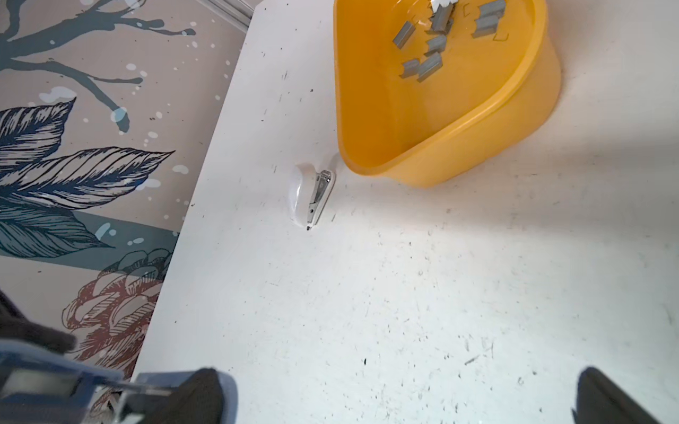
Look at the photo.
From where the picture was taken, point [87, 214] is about 68.9 centimeters away.
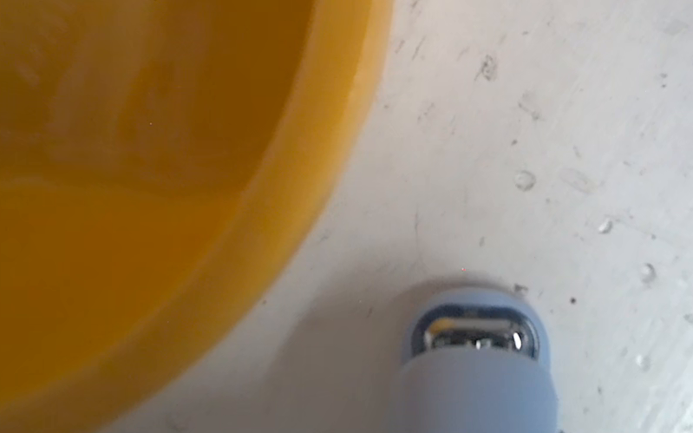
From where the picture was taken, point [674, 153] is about 10.2 centimeters away.
